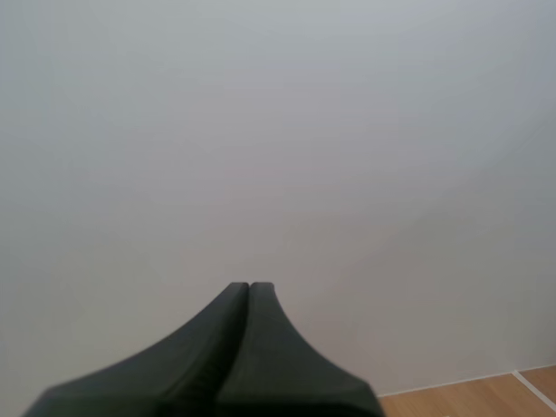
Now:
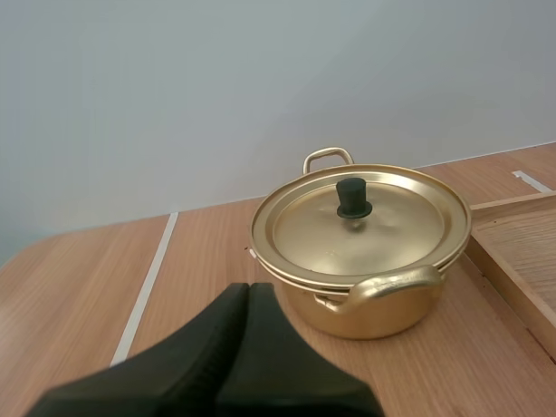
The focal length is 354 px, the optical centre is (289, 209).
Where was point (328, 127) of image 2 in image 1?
hidden
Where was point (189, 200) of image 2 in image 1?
out of view
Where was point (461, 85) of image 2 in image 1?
[398, 338]
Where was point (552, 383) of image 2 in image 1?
out of view
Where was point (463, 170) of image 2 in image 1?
[402, 409]
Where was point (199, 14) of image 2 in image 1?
[189, 288]
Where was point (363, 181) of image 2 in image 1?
out of view
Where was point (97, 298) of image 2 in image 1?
out of view
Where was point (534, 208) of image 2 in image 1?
out of view
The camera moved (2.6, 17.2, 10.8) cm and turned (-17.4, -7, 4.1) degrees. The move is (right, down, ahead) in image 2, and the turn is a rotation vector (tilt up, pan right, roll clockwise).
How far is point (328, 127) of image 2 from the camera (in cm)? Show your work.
Same point in image 1: hidden, so can't triangulate
Estimated depth ≈ 45.1 cm
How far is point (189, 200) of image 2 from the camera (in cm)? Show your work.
Same point in image 1: out of view, so can't triangulate
Estimated depth ≈ 49.1 cm
